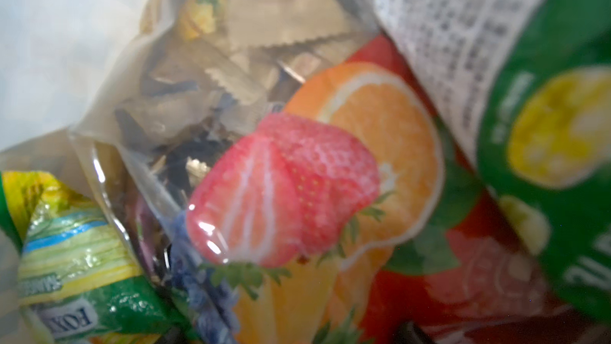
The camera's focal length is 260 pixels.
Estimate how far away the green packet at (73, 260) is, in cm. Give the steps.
Physical size ≈ 4.3 cm
Edge pixels: (19, 302), (114, 230)
Size in the image = √((114 - 19)² + (302 - 230)²) = 119 px
Depth = focal length × physical size / size in the image = 260 × 4.3 / 119 = 9.4 cm
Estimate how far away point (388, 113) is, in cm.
6.5
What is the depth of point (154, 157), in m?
0.075
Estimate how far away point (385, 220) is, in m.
0.065
